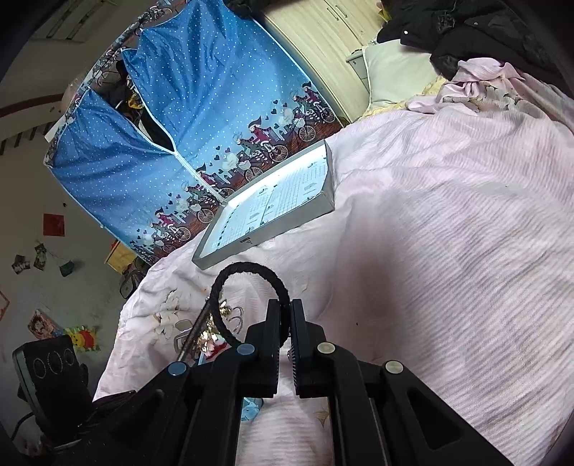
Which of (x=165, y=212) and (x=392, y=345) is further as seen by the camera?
(x=165, y=212)

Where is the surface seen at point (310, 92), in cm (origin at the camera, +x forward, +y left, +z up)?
(93.1, -14.0, 82.3)

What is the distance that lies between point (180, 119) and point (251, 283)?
1037 mm

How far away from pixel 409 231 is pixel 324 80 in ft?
3.75

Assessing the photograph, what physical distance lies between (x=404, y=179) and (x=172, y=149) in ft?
3.69

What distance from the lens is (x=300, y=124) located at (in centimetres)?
100.0

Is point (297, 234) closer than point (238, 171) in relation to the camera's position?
Yes

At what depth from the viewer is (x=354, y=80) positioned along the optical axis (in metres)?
0.91

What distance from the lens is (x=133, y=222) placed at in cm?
114.8

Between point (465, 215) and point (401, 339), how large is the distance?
129 mm

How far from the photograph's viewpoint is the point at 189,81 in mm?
787

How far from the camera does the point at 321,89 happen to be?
948mm

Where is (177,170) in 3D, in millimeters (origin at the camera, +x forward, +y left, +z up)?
(1018, 562, 421)

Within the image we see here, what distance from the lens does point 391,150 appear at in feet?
0.98

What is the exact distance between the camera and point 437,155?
0.22m

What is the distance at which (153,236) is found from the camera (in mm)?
1230

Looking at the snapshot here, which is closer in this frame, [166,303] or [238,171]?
[166,303]

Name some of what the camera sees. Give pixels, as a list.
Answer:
- hair tie (248,267)
- rod (196,332)
